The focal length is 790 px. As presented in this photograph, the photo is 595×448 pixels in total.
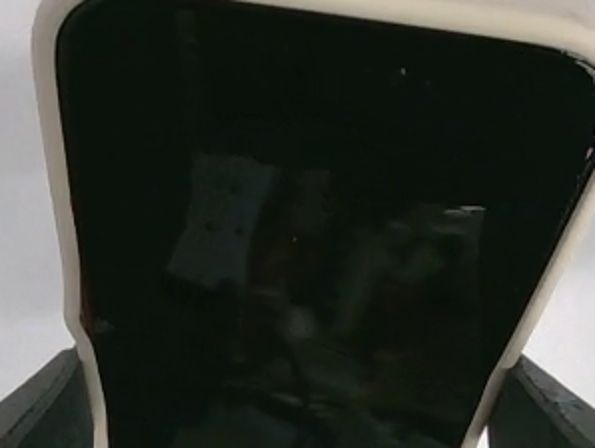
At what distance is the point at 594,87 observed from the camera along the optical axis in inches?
3.47

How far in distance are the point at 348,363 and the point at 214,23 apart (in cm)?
6.0

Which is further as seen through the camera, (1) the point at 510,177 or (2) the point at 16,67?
(2) the point at 16,67

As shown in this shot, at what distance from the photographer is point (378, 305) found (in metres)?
0.116

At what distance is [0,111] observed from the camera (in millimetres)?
274

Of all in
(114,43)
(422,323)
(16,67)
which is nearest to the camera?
(114,43)

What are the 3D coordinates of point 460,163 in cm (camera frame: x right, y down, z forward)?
(2.0, -0.7, 9.8)

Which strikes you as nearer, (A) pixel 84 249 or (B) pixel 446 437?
(A) pixel 84 249

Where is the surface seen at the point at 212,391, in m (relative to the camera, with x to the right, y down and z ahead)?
(-0.014, 0.028, 0.130)

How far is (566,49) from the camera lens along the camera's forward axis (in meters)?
0.086

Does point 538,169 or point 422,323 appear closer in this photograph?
point 538,169

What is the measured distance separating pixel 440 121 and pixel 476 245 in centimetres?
2.1

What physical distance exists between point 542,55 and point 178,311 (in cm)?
6.3

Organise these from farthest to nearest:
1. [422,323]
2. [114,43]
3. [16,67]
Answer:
1. [16,67]
2. [422,323]
3. [114,43]

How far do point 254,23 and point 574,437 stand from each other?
0.065 meters

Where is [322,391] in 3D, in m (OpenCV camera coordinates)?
(0.004, 0.028, 0.129)

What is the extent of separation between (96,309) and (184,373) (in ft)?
0.062

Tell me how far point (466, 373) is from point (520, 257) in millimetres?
27

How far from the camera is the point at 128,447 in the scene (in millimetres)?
140

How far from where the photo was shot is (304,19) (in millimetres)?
86

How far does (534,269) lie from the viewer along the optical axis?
109 mm

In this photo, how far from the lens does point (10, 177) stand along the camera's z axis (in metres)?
0.275

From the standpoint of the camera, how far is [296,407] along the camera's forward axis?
132 mm
